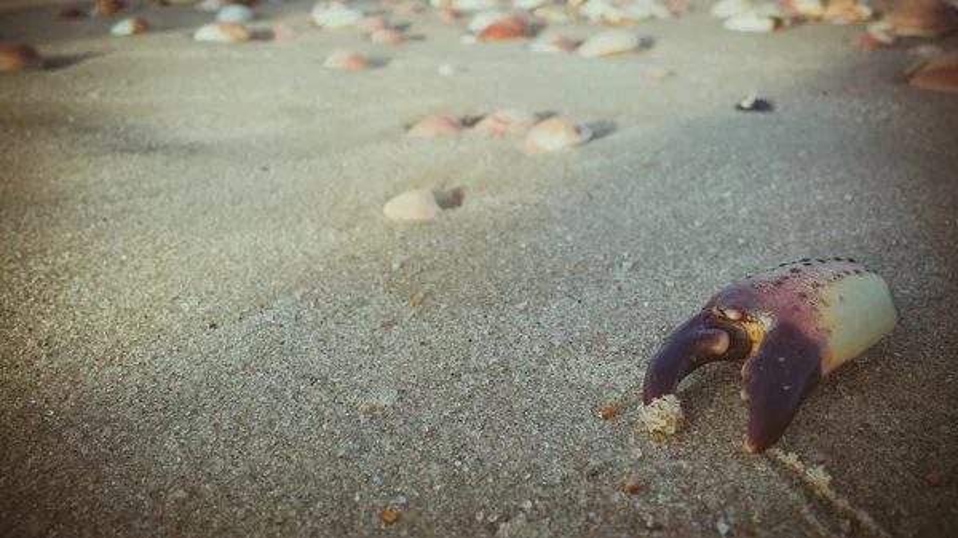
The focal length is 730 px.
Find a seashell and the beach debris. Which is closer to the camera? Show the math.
Seashell: at (556, 136), depth ~ 31.5 cm
Beach debris: at (779, 337), depth ~ 17.8 cm
Comparison: 17.8 < 31.5
Answer: beach debris
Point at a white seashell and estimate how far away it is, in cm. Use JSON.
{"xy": [609, 43], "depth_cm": 44.0}
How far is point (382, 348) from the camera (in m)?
0.213
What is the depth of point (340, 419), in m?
0.192
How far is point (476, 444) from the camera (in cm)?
18.5
